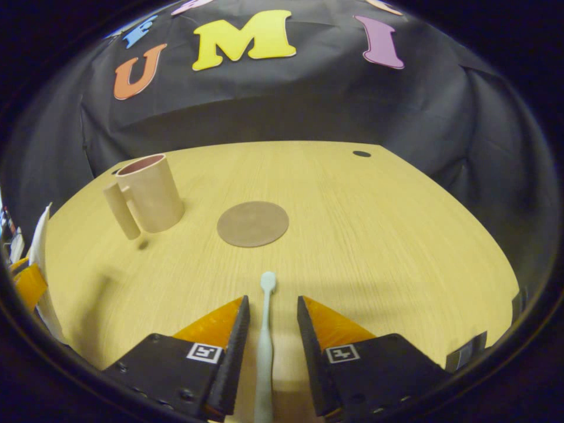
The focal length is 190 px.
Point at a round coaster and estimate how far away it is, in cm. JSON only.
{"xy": [252, 224], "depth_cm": 23.7}
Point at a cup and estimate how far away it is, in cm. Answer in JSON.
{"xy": [143, 198], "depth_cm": 17.9}
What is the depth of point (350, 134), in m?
0.530
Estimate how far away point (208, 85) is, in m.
0.428
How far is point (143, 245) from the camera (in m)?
0.205
